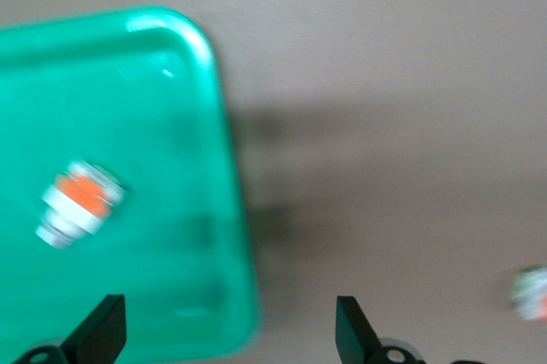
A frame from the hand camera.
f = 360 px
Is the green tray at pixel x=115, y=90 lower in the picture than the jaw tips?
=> No.
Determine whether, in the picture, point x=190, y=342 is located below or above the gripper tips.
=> Point x=190, y=342 appears below the gripper tips in the picture.
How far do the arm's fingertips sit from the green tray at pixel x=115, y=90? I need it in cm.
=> 17.9 cm from the fingertips.
